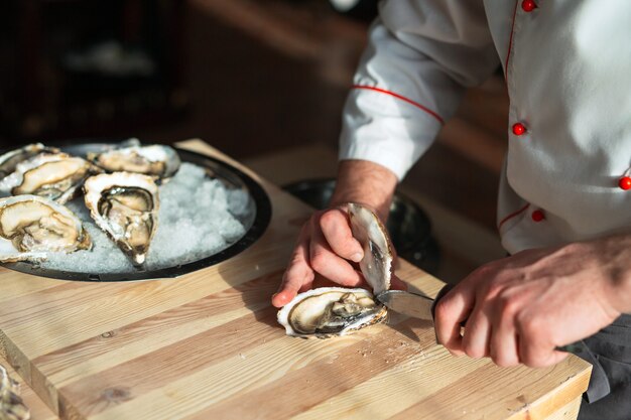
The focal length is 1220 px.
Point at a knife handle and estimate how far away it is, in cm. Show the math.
Location: (562, 347)
Edge pixels: (433, 299), (583, 350)
Apparent size = √((583 − 433)² + (350 − 299)²) = 158 px
Physical size ≈ 12.3 cm
Depth = focal length × physical size ÷ apparent size = 1220 × 12.3 ÷ 158 = 95.0 cm
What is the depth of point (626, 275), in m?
0.945
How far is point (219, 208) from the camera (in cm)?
120.4
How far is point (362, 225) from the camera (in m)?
1.086
